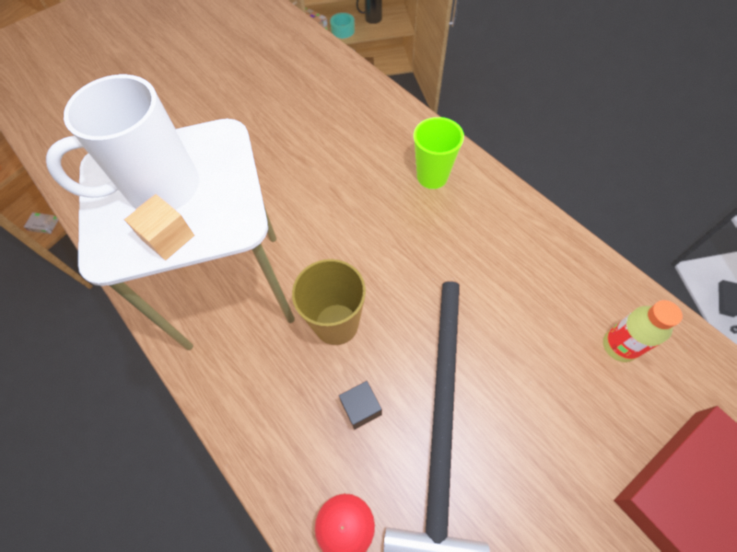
> Measure the straight-line distance from the bottle near (641,330) to the mug near (128,153).
55.8 cm
> Estimate, in the real 3D scene, the distance from point (314,497) to the cup near (437,142).
52.7 cm
> How far into the scene is the mug near (128,153), counting from the camera?
37.3 cm
> Please tell me whether the cup near (437,142) or the bottle near (641,330) is farther from the camera.
The cup
> Which is closest to the camera between point (314,497) and point (40,424)?
Point (314,497)
> Distance of point (466,157) relative to point (40,424)?
154.3 cm
> Distance of point (614,336) from the lens?
57.6 cm
> Along the viewing direction, how far away is point (466,157)?
75.9 cm
